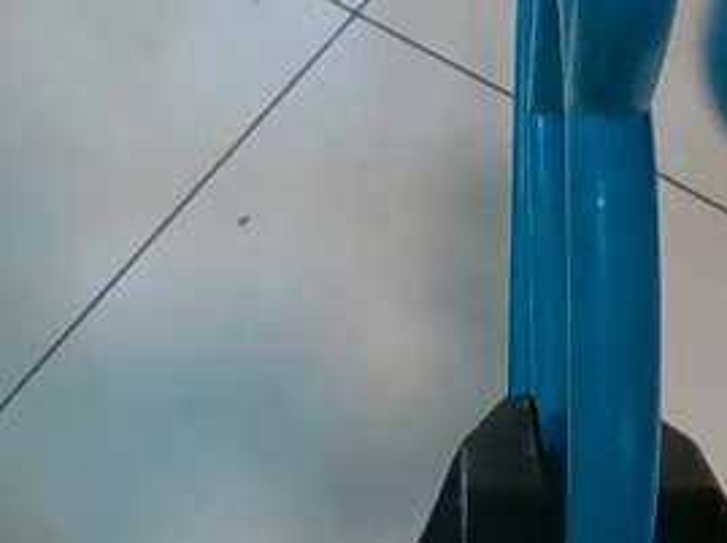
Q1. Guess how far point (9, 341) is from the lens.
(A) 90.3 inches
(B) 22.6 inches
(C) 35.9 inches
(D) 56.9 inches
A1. C

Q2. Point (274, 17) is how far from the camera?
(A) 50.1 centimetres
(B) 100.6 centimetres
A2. B

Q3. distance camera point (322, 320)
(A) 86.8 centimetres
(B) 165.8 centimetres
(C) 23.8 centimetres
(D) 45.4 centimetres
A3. A

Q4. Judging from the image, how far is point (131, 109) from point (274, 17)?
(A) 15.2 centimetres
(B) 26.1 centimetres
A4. A

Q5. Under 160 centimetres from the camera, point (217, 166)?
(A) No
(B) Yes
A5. B

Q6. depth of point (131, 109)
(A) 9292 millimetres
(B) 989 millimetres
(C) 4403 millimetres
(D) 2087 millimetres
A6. B

